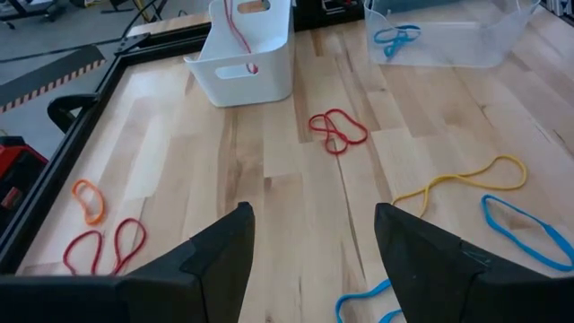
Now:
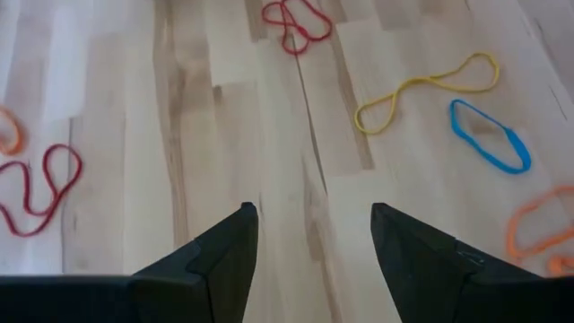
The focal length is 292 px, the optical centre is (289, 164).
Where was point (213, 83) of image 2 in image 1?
[265, 175]
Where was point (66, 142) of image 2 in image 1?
[138, 217]
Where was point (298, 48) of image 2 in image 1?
[338, 149]
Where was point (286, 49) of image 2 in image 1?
[328, 150]
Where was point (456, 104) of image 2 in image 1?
[488, 200]
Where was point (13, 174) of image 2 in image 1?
[90, 242]
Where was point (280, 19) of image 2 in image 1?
[323, 127]
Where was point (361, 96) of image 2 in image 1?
[396, 190]
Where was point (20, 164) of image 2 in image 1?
[97, 233]
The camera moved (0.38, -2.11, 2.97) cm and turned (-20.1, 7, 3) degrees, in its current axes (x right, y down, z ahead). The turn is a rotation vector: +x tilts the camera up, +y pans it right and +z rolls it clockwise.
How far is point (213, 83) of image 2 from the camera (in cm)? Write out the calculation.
In image 1: (265, 175)
Lens distortion: small
With the camera's turn undone = (265, 175) rotated by (20.1, -7, -3) degrees = (224, 71)
Parallax in y = 71 − 83 = -12 px
Pixels from centre = 71 − 164 = -93 px
Depth = (focal length × move down − pixels from centre × move ahead) / parallax = (292 × (-2.11) − (-93) × 2.97) / (-12) = (-616.12 − (-276.21)) / (-12) = -339.91 / (-12) = 28.3 cm
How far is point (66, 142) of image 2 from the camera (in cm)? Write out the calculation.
In image 1: (138, 217)
Lens distortion: small
With the camera's turn undone = (138, 217) rotated by (20.1, -7, -3) degrees = (91, 123)
Parallax in x = 91 − 66 = 25 px
Pixels from centre = 91 − 289 = -198 px
Depth = (focal length × move right − pixels from centre × move ahead) / parallax = (292 × 0.38 − (-198) × 2.97) / 25 = (110.96 − (-588.06)) / 25 = 699.02 / 25 = 28.0 cm
